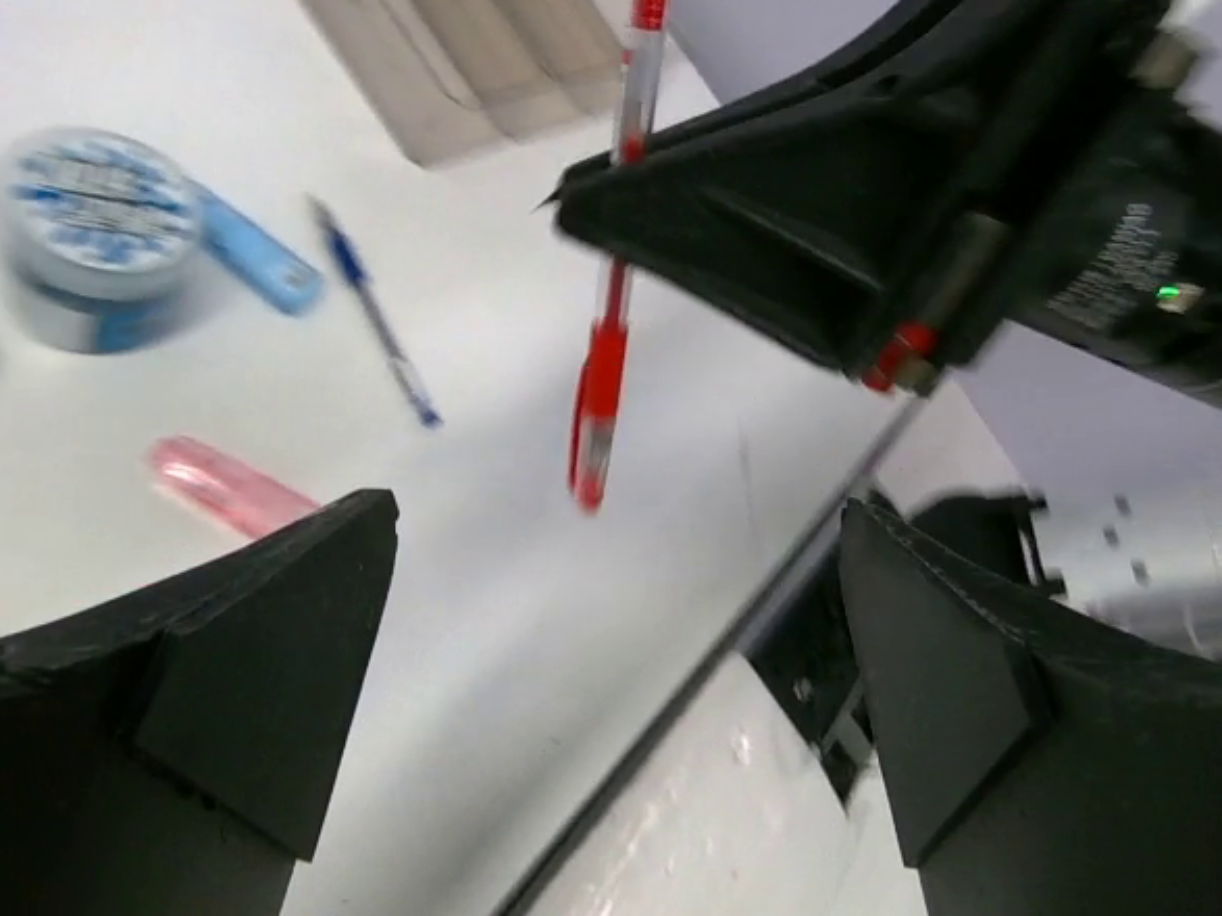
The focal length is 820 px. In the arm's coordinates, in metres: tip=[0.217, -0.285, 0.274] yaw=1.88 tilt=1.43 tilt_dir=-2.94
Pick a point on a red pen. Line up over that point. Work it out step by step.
Red pen: at (642, 53)
Where the gripper would land: (258, 715)
Gap right in the picture ≈ -0.011 m (measured parallel to the ground, though from here the point appears right of the landing spot)
Gap up in the picture ≈ 0.098 m
Picture right, in the arm's axes = (cos(yaw), sin(yaw)) = (cos(1.88), sin(1.88)) = (-0.304, 0.953)
Picture up, in the arm's axes = (-sin(yaw), cos(yaw)) = (-0.953, -0.304)
Move = gap right × picture right + gap up × picture up = -0.011 × (-0.304, 0.953) + 0.098 × (-0.953, -0.304) = (-0.090, -0.040) m
New position = tip + move = (0.217, -0.285) + (-0.090, -0.040) = (0.127, -0.325) m
Length of the move = √((-0.090)² + (-0.040)²) = 0.098 m
Lined up already (within 0.02 m)? 0.098 ≥ 0.02, so no
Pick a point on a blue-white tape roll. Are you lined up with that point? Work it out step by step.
Blue-white tape roll: at (96, 213)
Where the gripper would land: (258, 715)
Gap right in the picture ≈ -0.110 m
Gap up in the picture ≈ 0.154 m
Picture right, in the arm's axes = (cos(yaw), sin(yaw)) = (cos(1.88), sin(1.88)) = (-0.304, 0.953)
Picture up, in the arm's axes = (-sin(yaw), cos(yaw)) = (-0.953, -0.304)
Move = gap right × picture right + gap up × picture up = -0.110 × (-0.304, 0.953) + 0.154 × (-0.953, -0.304) = (-0.113, -0.152) m
New position = tip + move = (0.217, -0.285) + (-0.113, -0.152) = (0.104, -0.437) m
Length of the move = √((-0.113)² + (-0.152)²) = 0.189 m
Lined up (within 0.02 m)? 0.189 ≥ 0.02, so no
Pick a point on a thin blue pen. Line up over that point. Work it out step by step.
Thin blue pen: at (342, 250)
Where the gripper would land: (258, 715)
Gap right in the picture ≈ -0.013 m (measured parallel to the ground, though from here the point appears right of the landing spot)
Gap up in the picture ≈ 0.231 m
Picture right, in the arm's axes = (cos(yaw), sin(yaw)) = (cos(1.88), sin(1.88)) = (-0.304, 0.953)
Picture up, in the arm's axes = (-sin(yaw), cos(yaw)) = (-0.953, -0.304)
Move = gap right × picture right + gap up × picture up = -0.013 × (-0.304, 0.953) + 0.231 × (-0.953, -0.304) = (-0.216, -0.083) m
New position = tip + move = (0.217, -0.285) + (-0.216, -0.083) = (0.001, -0.368) m
Length of the move = √((-0.216)² + (-0.083)²) = 0.231 m
Lined up already (within 0.02 m)? 0.231 ≥ 0.02, so no
